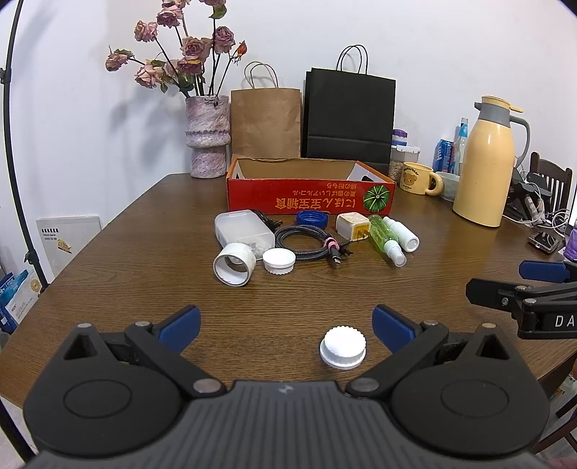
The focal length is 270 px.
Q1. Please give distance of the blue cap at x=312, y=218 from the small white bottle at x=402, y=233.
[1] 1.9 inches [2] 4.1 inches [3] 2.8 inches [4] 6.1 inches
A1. 4

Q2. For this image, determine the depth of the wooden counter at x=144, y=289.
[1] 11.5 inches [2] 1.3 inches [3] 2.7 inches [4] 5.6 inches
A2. 1

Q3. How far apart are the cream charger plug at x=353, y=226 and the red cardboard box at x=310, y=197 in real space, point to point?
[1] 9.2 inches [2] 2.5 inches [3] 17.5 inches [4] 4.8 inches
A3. 4

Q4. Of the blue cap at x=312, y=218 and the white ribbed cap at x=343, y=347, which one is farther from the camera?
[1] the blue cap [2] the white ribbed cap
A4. 1

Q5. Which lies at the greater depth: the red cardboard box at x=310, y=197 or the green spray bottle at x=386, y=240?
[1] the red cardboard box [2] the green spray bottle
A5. 1

